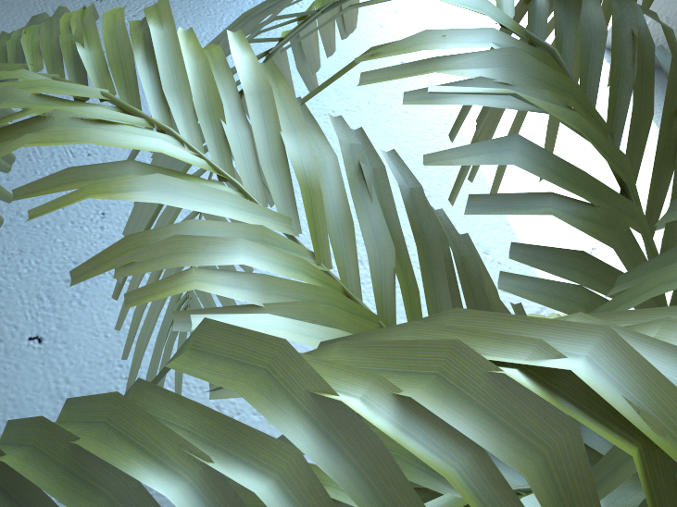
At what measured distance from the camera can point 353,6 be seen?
0.36 meters

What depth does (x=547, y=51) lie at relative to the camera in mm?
369

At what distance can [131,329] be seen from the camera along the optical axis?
0.73 meters

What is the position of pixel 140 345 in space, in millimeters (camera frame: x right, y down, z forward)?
(-183, 85, 749)

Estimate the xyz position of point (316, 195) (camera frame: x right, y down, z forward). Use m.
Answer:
(-0.01, -0.02, 0.35)

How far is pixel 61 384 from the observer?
2.97 ft

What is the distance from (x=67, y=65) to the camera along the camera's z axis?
1.25 ft

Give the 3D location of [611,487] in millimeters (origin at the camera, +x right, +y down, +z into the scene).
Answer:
(67, 57, 202)

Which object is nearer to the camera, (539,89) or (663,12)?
(539,89)

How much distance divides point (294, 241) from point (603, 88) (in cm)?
143

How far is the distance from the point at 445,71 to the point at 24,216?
86 centimetres

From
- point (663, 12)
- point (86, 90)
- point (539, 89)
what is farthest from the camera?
point (663, 12)

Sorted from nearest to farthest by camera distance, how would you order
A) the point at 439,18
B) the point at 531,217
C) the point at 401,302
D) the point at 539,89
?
the point at 539,89 → the point at 401,302 → the point at 531,217 → the point at 439,18

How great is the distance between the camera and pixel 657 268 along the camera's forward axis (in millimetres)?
250

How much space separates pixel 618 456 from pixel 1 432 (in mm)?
786

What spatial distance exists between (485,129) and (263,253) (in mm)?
184

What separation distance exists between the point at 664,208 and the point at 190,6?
2.98 feet

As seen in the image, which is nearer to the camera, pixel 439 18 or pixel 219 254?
pixel 219 254

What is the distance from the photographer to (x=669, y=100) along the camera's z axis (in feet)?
1.22

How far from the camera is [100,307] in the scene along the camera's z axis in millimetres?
993

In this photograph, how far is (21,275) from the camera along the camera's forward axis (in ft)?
3.29

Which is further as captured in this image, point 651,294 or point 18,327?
point 18,327

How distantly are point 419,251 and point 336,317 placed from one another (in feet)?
0.17
